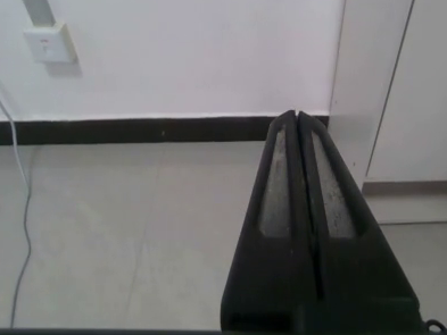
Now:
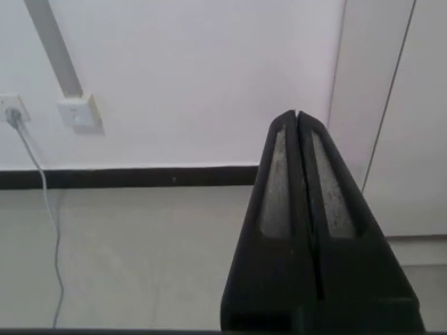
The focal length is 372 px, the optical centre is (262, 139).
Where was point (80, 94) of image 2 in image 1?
[51, 23]
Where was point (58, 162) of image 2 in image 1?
[30, 111]
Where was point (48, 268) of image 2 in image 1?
[15, 228]
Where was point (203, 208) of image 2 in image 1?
[195, 164]
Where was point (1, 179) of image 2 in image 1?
out of view
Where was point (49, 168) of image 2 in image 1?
[21, 119]
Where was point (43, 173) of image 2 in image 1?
[14, 125]
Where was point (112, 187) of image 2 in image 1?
[92, 144]
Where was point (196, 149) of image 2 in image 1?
[187, 96]
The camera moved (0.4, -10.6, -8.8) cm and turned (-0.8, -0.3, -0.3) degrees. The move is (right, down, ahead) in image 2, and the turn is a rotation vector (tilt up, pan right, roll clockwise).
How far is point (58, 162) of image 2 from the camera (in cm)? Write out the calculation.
Same point in image 1: (30, 111)
Lens distortion: small
With the camera's turn undone = (30, 111) rotated by (0.8, 0.3, 0.3) degrees = (33, 105)
Parallax in y = 105 − 162 = -57 px
Pixels from centre = 105 − 139 = -34 px
Depth = (focal length × move down − pixels from centre × move ahead) ÷ parallax = (372 × (-10.6) − (-34) × (-8.8)) ÷ (-57) = (-3943.2 − 299.2) ÷ (-57) = -4242.4 ÷ (-57) = 74.4 cm
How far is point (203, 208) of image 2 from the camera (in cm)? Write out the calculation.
Same point in image 1: (195, 164)
Lens distortion: small
With the camera's turn undone = (195, 164) rotated by (0.8, 0.3, 0.3) degrees = (197, 158)
Parallax in y = 158 − 208 = -50 px
Pixels from centre = 158 − 139 = 19 px
Depth = (focal length × move down − pixels from centre × move ahead) ÷ parallax = (372 × (-10.6) − 19 × (-8.8)) ÷ (-50) = (-3943.2 − (-167.2)) ÷ (-50) = -3776 ÷ (-50) = 75.5 cm
